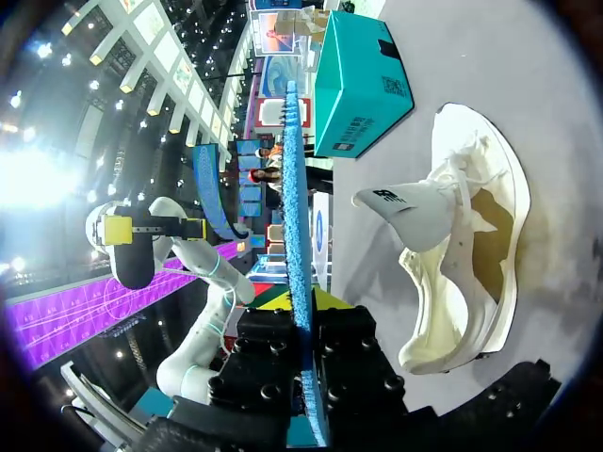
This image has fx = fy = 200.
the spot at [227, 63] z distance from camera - 669 centimeters
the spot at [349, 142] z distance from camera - 50 centimeters
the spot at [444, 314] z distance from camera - 15 centimeters
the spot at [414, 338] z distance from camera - 15 centimeters
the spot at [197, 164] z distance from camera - 666 centimeters
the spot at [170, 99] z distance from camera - 481 centimeters
